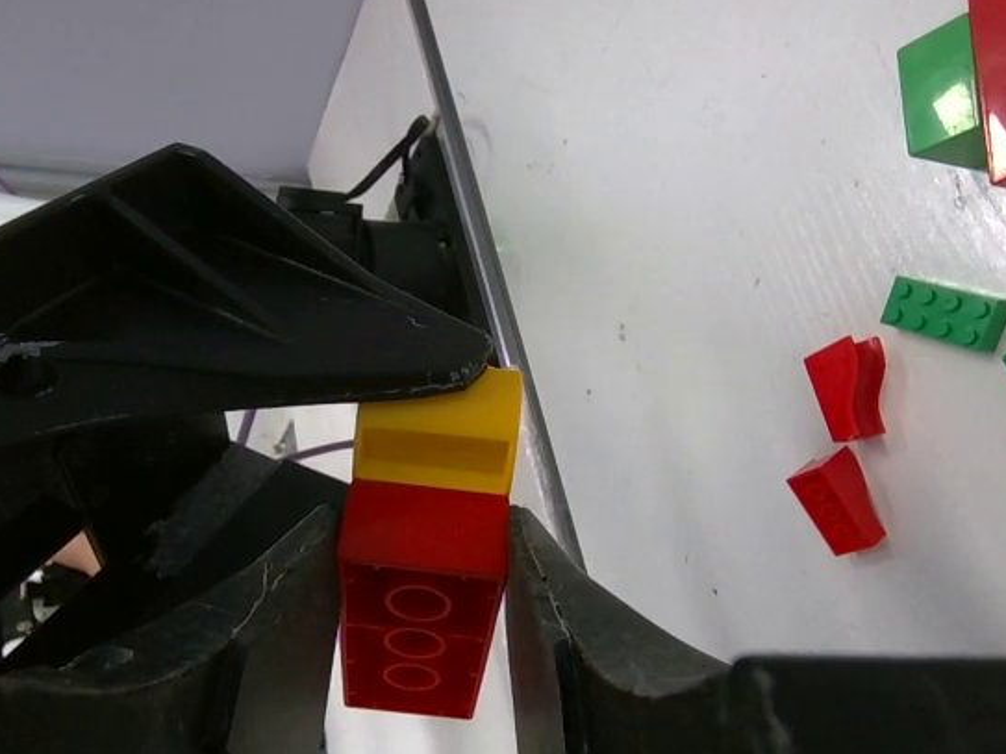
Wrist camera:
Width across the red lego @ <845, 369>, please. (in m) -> 0.021 meters.
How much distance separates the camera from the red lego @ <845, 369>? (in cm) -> 24.2 centimeters.
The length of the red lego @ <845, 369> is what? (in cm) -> 3.4 centimeters.
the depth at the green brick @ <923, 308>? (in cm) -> 22.3 centimeters.
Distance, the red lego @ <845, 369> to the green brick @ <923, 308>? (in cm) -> 2.9 centimeters.
